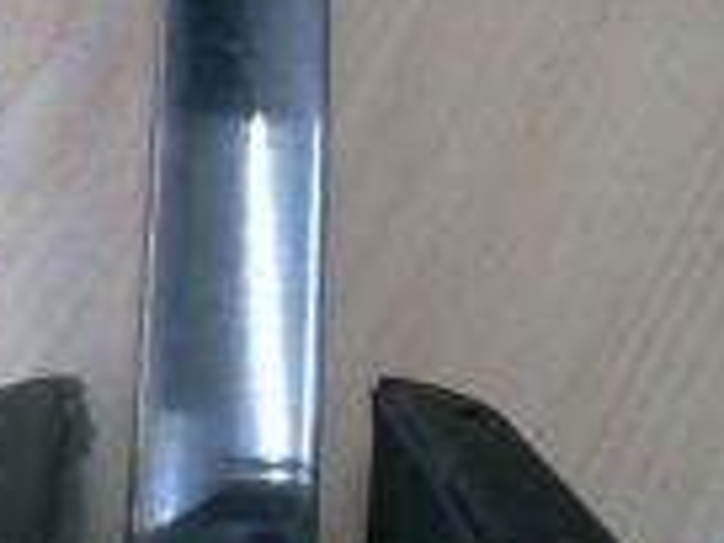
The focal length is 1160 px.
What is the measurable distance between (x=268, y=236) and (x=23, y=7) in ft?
0.171

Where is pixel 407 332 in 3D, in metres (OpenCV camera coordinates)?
(0.004, 0.007, 0.126)

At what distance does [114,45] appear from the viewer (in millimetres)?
128

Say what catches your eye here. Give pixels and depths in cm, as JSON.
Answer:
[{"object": "ladle", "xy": [236, 247], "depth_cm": 9.2}]

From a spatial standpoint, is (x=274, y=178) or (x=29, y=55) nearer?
(x=274, y=178)

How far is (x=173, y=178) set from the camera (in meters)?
0.094

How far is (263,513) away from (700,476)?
0.060m

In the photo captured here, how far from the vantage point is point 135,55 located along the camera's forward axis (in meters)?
0.128

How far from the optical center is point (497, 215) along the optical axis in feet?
0.439

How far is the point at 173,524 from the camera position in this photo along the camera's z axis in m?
0.085

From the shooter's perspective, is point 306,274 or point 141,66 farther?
point 141,66

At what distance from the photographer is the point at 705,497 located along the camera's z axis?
0.424ft

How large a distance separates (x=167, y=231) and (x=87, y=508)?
2.4 centimetres

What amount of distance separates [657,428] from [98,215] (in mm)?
63

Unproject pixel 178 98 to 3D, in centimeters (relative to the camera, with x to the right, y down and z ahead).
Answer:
(-1.6, -1.5, 10.2)

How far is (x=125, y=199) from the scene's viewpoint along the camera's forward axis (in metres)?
0.122

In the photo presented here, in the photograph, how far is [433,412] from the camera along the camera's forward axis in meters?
0.093

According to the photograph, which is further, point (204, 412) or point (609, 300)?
point (609, 300)
